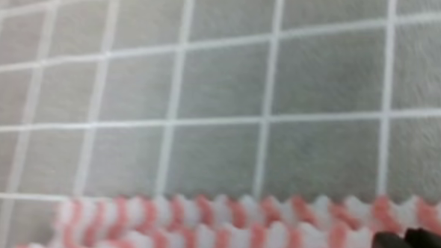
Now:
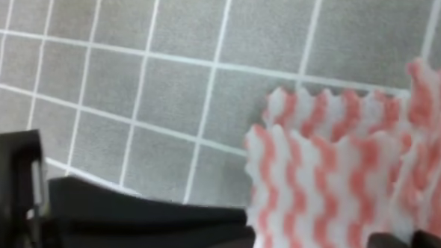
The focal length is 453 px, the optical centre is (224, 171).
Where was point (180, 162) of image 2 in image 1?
out of view
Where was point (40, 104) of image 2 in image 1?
out of view
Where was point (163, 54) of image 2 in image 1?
out of view
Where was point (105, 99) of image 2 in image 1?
out of view
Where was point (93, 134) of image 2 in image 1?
out of view
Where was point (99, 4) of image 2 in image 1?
out of view
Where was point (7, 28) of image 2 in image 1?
out of view
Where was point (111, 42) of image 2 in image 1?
out of view
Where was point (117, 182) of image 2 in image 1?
out of view
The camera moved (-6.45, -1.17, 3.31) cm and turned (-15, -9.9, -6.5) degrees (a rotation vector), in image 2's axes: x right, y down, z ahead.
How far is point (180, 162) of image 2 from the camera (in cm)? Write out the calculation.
Same point in image 1: out of view, so can't triangulate
Depth ~ 23.5 cm
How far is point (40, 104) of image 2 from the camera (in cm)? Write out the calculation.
Same point in image 1: out of view, so can't triangulate
Depth ~ 30.6 cm
